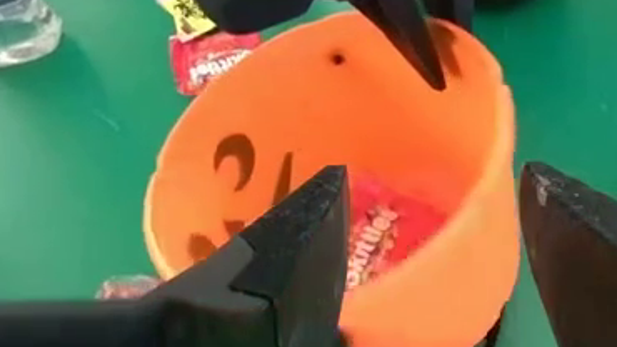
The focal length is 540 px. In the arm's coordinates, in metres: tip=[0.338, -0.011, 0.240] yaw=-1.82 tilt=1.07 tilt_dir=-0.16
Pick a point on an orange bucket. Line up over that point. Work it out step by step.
Orange bucket: at (322, 102)
Where the gripper would land: below the picture
Offset right in the picture ≈ -0.067 m
Offset up in the picture ≈ 0.151 m
Picture right, in the arm's axes = (cos(yaw), sin(yaw)) = (cos(-1.82), sin(-1.82)) = (-0.247, -0.969)
Picture up, in the arm's axes = (-sin(yaw), cos(yaw)) = (0.969, -0.247)
Move = offset right · picture right + offset up · picture up = -0.067 · (-0.247, -0.969) + 0.151 · (0.969, -0.247) = (0.163, 0.028) m
New position = tip + move = (0.338, -0.011) + (0.163, 0.028) = (0.501, 0.017) m
Distance to move = √(0.163² + 0.028²) = 0.165 m
Lined up before moving (within 0.02 m)? 0.165 ≥ 0.02, so no
